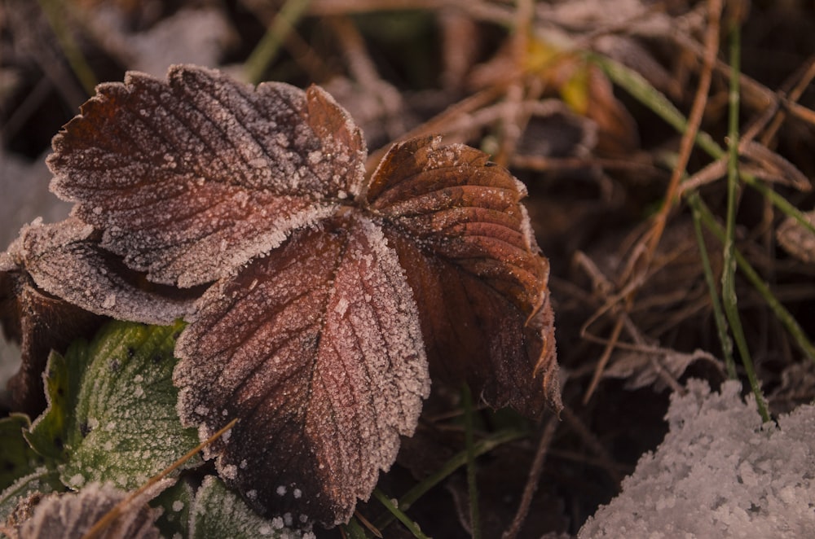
- estimated width of the green leaf located at (114, 408) (centimetres): 2.5
- the green leaf located at (114, 408) to the thin stem located at (712, 289) dist (centimetres): 9.7
- the green leaf located at (114, 408) distance from viewpoint (centimetres): 13.6
